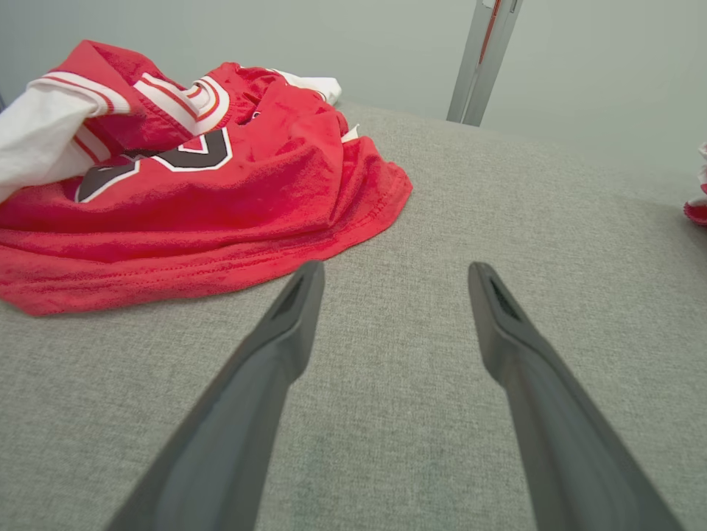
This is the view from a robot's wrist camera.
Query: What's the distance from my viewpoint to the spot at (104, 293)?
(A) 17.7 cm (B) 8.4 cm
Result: A
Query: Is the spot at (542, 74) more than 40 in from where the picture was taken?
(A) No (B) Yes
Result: A
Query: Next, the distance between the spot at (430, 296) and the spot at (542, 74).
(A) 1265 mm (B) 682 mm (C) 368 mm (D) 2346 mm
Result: B
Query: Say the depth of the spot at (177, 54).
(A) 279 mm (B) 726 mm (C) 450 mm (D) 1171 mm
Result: B
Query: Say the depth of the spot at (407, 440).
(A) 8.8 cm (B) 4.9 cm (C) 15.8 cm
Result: C
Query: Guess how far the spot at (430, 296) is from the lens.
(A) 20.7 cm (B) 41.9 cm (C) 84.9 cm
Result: A
